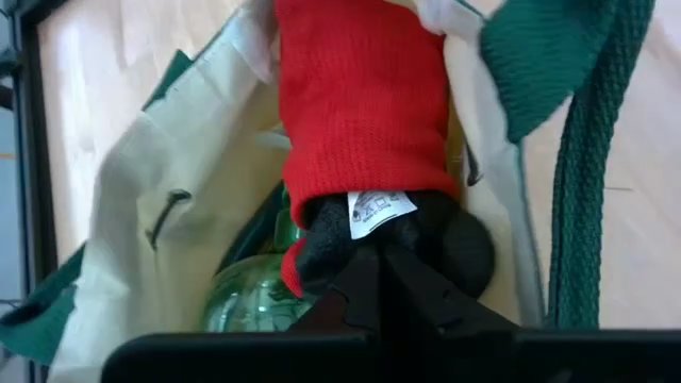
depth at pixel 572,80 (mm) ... 104
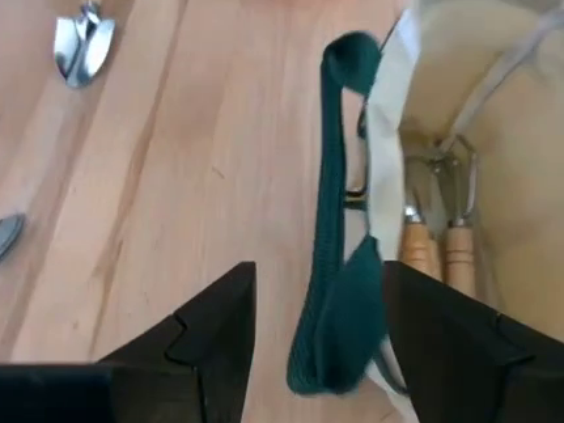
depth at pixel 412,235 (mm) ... 273
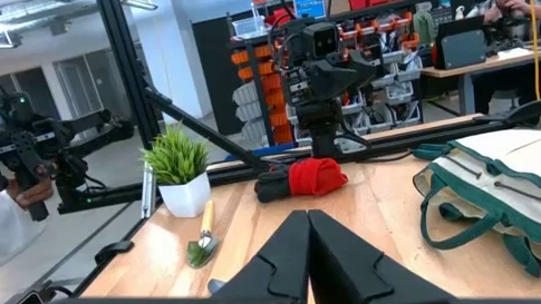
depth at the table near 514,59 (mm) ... 2019
